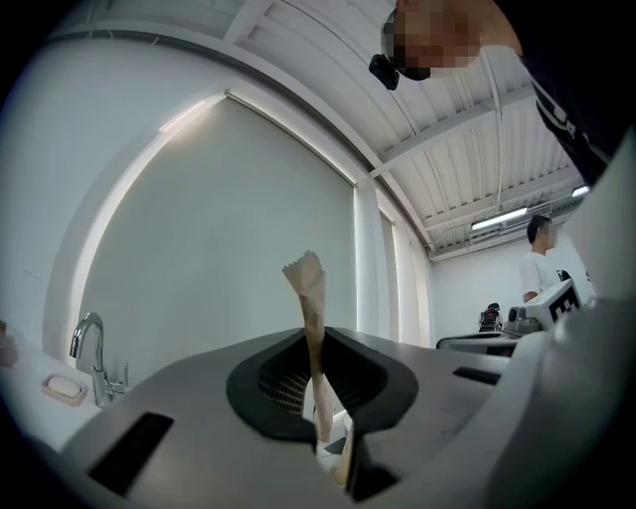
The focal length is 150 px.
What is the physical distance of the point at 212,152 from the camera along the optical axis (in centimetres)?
64.4

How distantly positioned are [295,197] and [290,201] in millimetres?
62

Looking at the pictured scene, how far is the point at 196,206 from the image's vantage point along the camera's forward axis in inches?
22.15

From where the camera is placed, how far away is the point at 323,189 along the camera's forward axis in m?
1.241

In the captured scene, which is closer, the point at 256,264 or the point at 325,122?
the point at 256,264

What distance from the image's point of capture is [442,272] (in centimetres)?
305.5

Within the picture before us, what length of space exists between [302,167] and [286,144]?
0.794 ft

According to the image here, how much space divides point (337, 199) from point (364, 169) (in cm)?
62.8

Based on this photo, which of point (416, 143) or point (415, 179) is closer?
point (416, 143)

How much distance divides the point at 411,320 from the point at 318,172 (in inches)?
79.30

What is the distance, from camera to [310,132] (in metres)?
1.137

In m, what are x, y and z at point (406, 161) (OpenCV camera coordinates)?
(1.137, -1.174, 1.573)

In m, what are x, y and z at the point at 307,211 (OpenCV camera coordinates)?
(-0.073, -0.301, 1.044)

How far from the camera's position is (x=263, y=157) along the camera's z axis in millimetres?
882

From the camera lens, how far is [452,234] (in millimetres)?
2741

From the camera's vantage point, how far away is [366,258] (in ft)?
4.167

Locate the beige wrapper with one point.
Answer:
[312, 328]

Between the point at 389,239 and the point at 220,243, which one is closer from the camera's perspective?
the point at 220,243
